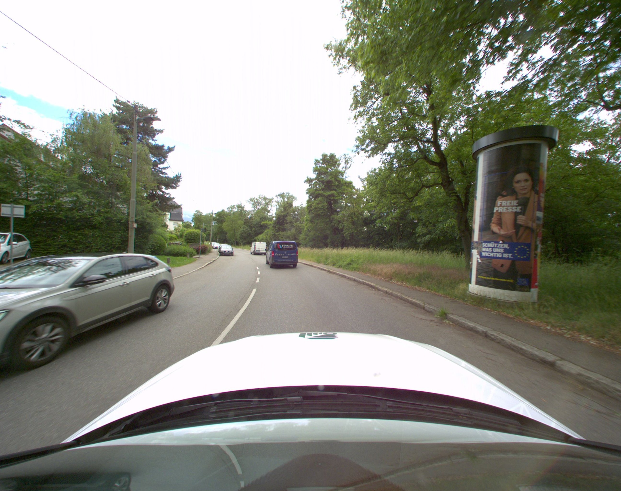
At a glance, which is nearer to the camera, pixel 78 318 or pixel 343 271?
pixel 78 318

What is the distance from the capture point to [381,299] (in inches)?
261

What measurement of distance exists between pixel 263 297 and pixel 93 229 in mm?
17834

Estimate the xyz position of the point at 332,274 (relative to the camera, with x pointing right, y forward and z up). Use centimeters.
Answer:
(95, 1251, -160)

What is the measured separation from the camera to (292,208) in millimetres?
48316

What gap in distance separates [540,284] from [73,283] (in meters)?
10.2

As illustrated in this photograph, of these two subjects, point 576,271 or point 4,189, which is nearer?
point 576,271

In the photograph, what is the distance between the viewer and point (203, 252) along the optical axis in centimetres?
2929

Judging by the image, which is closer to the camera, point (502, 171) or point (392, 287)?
point (502, 171)

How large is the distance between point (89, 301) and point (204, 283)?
6.32 meters

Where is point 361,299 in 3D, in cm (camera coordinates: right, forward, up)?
(134, 662, -156)

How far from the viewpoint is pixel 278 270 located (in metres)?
14.7

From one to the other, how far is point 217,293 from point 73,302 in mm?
4587

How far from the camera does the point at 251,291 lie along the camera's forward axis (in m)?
8.12

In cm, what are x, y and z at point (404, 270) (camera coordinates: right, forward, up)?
(363, 938, -105)

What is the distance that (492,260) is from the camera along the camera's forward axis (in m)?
5.63

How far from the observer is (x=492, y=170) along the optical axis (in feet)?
18.7

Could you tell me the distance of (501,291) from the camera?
18.0ft

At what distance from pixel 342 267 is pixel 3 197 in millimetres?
21769

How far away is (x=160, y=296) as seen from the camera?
5722 millimetres

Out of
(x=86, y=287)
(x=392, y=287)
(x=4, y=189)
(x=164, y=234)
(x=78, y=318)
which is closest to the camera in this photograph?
(x=78, y=318)

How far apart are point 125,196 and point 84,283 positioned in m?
16.4

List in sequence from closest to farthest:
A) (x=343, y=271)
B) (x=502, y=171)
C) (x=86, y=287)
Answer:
1. (x=86, y=287)
2. (x=502, y=171)
3. (x=343, y=271)
